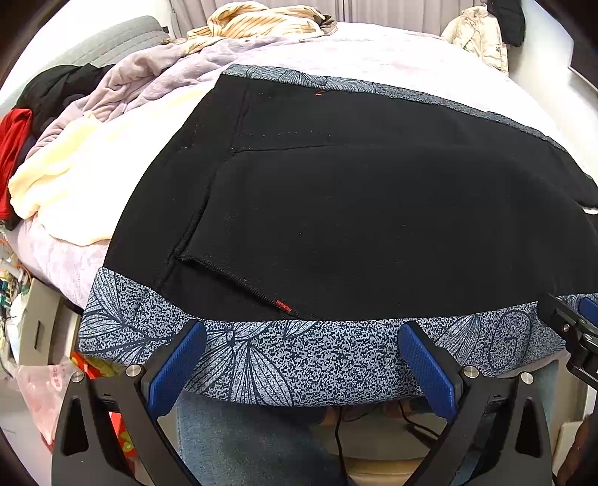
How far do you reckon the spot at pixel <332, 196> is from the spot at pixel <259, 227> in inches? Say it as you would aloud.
Two inches.

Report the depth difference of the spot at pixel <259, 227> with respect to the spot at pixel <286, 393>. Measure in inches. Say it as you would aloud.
One inch.

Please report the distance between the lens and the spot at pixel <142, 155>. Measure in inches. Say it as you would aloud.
Nine inches.

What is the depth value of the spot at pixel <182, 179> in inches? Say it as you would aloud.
Six inches.

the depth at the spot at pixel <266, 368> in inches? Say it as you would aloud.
Four inches.

